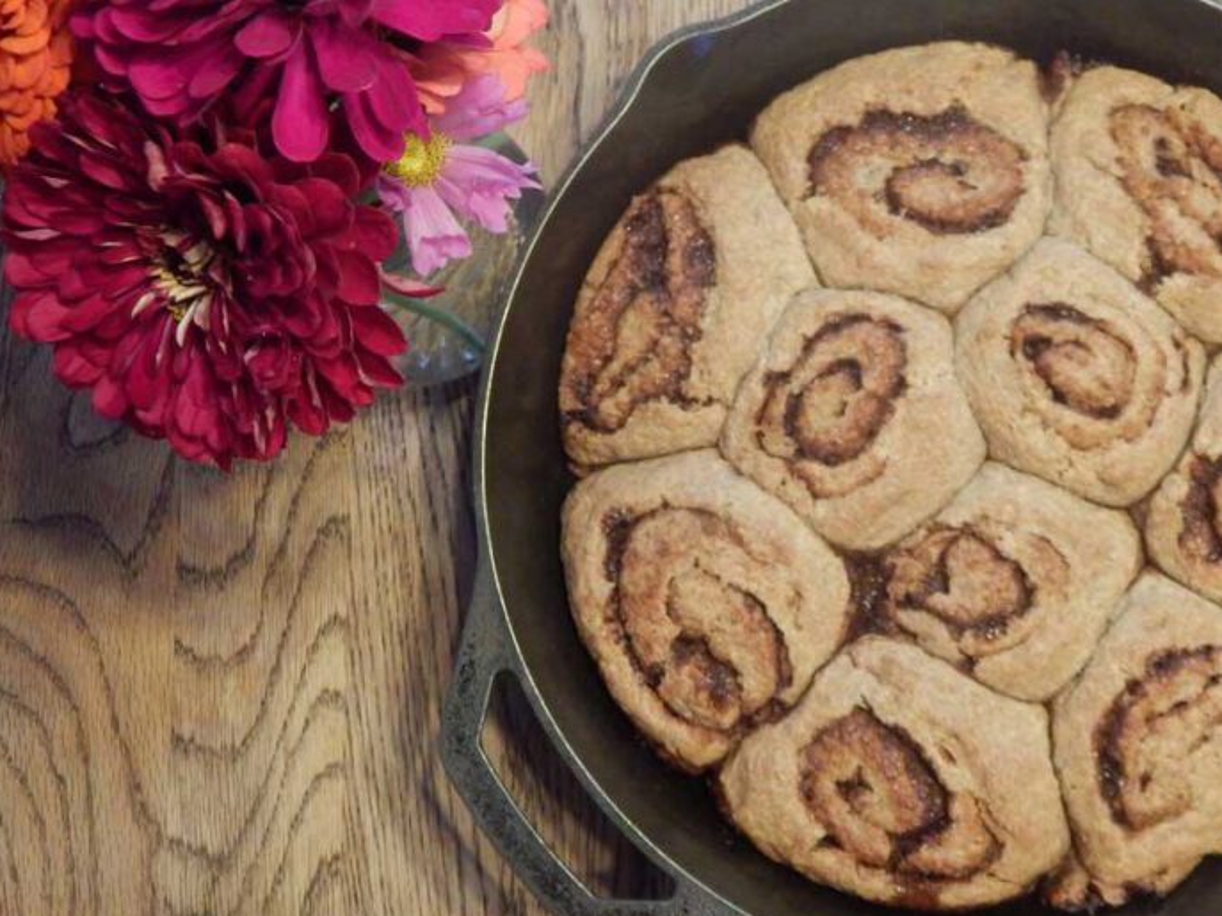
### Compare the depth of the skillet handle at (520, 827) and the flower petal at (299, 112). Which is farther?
The skillet handle

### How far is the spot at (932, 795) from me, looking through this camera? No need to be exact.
570mm

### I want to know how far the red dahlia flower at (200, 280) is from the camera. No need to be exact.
480mm

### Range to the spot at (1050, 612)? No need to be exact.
567mm

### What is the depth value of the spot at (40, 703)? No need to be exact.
632mm

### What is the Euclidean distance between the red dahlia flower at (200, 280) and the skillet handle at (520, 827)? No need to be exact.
170mm

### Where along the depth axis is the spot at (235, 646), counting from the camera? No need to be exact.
629mm

